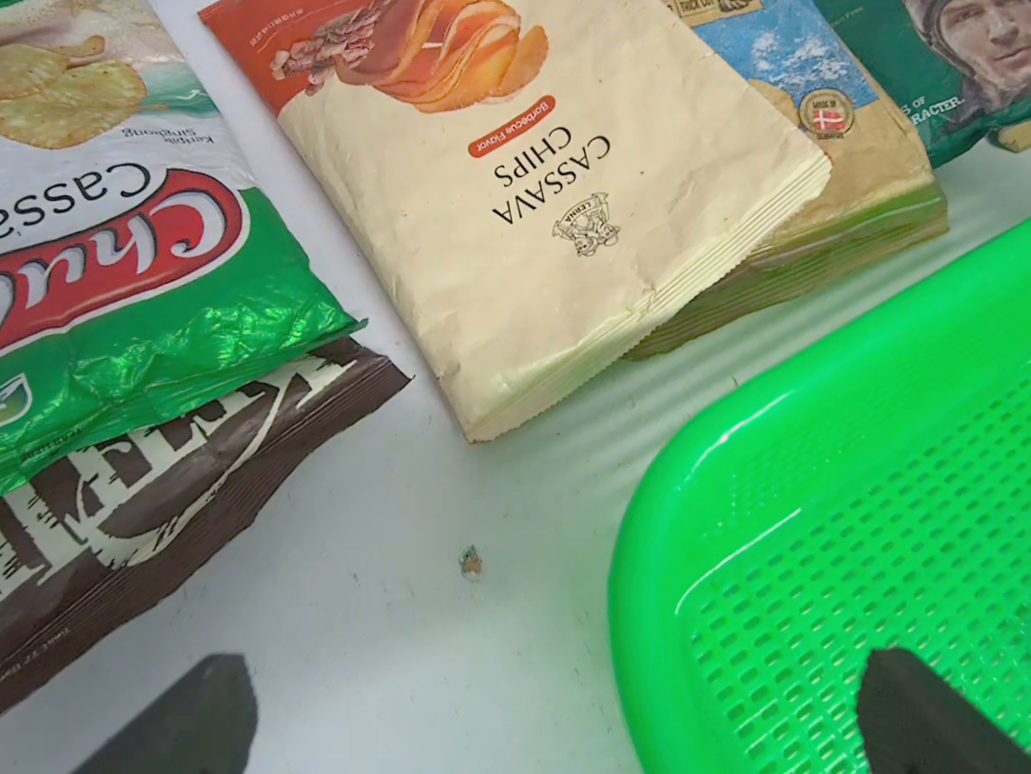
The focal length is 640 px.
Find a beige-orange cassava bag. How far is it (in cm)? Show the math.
Position in the image: (550, 158)
Edge pixels: (350, 225), (674, 17)
Apparent size = √((674 - 350)² + (225 - 17)²) = 385 px
Physical size ≈ 19.0 cm
Depth = focal length · physical size / apparent size = 640 · 19.0 / 385 = 31.6 cm
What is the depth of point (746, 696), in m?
0.247
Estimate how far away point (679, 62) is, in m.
0.316
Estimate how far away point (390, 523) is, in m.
0.268
